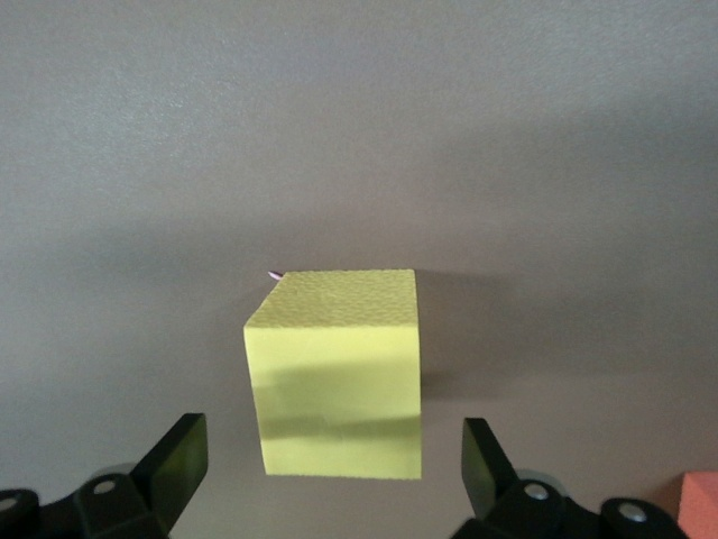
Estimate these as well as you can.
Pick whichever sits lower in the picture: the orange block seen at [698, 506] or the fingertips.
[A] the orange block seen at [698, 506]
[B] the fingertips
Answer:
[A] the orange block seen at [698, 506]
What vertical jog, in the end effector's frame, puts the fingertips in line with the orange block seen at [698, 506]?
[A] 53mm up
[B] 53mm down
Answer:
[B] 53mm down
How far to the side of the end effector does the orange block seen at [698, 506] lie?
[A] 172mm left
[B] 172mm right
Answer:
[B] 172mm right
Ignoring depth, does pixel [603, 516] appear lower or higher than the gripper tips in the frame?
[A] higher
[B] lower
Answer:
[B] lower
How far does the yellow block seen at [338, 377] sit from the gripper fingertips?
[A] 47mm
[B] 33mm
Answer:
[B] 33mm
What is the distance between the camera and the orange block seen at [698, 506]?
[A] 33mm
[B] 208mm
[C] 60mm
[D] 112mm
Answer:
[B] 208mm
